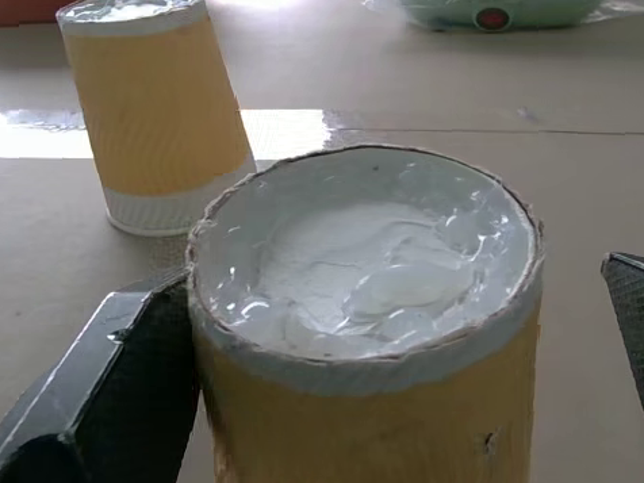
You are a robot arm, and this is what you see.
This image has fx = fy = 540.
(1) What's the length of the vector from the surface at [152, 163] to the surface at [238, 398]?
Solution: 0.147 m
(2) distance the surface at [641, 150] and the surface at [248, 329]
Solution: 0.235 m
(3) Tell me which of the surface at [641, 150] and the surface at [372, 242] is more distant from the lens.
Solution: The surface at [641, 150]
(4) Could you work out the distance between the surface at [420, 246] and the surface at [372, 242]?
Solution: 0.007 m
